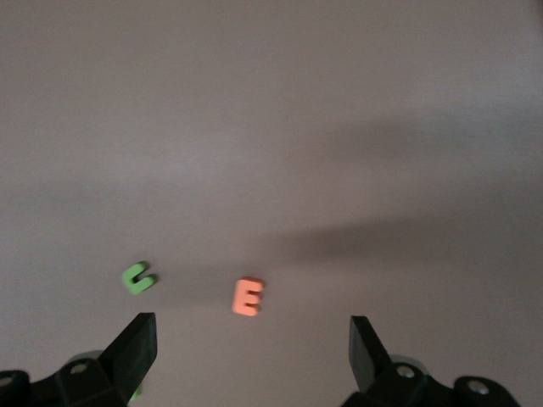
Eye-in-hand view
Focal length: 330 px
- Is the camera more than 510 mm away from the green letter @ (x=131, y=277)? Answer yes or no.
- no
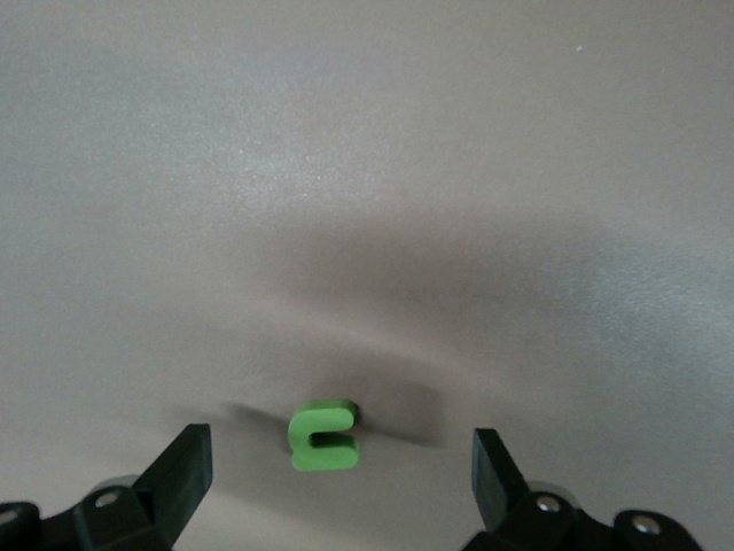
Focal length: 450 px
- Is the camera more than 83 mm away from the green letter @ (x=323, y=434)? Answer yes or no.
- yes
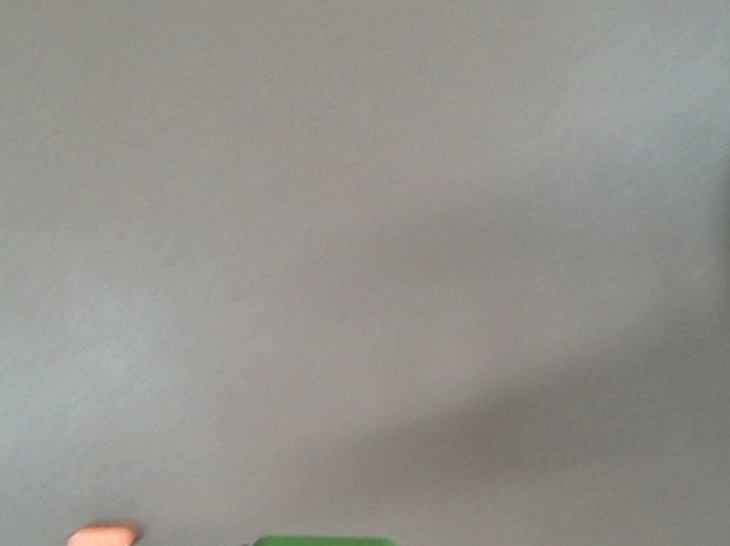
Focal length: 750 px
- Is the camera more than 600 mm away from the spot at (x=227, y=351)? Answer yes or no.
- no
